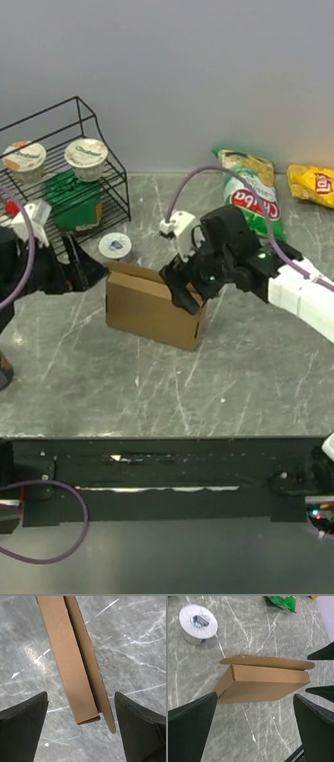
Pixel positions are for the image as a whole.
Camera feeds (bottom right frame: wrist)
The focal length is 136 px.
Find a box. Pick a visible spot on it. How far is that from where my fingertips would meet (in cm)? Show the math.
Where the fingertips would meet: at (254, 696), depth ≈ 14.9 cm
Box: at (263, 682), depth ≈ 24.4 cm
Ahead = object depth - fingertip depth = 24.4 - 14.9 = 9.5 cm
Right of the fingertips ≈ 1.3 cm
Down from the fingertips ≈ -1.3 cm
Straight-line distance = sqrt(ahead^2 + right^2 + down^2) = sqrt(9.5^2 + 1.3^2 + (-1.3)^2) = 9.7 cm
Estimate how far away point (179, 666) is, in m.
0.297
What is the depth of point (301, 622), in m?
0.591
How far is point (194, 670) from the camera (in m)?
0.313
